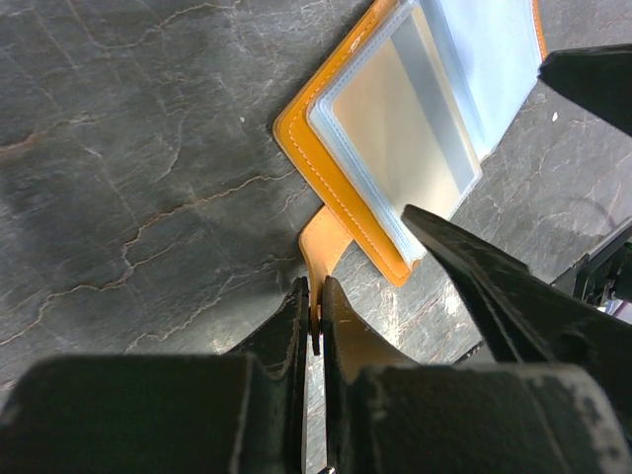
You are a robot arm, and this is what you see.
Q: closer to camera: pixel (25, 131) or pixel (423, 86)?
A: That would be pixel (25, 131).
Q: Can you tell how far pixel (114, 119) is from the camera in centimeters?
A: The depth is 9.9 centimeters.
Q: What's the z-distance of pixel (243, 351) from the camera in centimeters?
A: Roughly 8.1 centimeters.
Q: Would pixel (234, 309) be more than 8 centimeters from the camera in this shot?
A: Yes
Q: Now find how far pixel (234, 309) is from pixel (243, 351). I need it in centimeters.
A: roughly 6.0 centimeters
